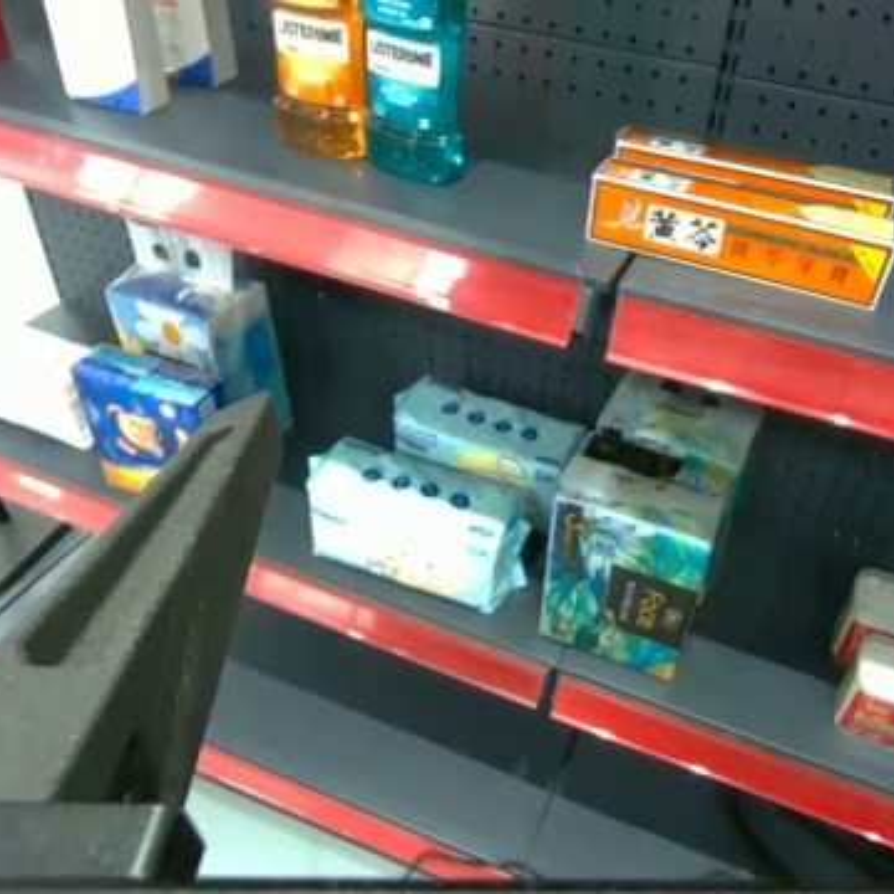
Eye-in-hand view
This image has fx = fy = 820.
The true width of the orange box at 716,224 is 5.1 cm.
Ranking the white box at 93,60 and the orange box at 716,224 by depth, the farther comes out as the white box.
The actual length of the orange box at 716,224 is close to 18.3 cm.
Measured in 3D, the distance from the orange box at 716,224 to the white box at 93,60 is 48.1 cm.
